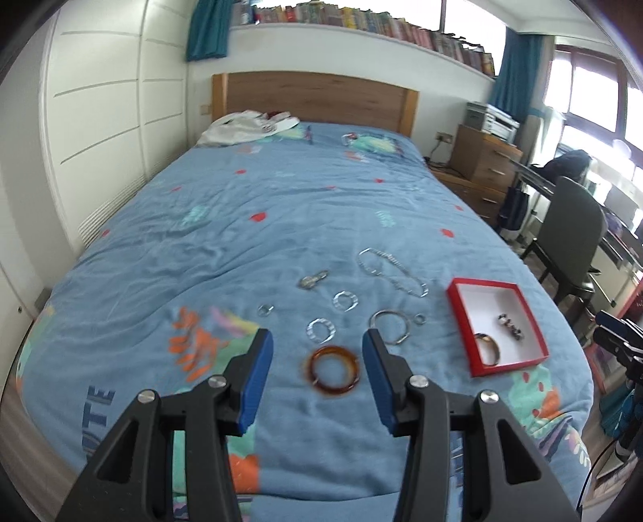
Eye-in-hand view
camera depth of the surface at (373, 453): 9.5 inches.
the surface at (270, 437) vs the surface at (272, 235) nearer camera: The surface at (270, 437).
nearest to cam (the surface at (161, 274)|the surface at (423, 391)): The surface at (423, 391).
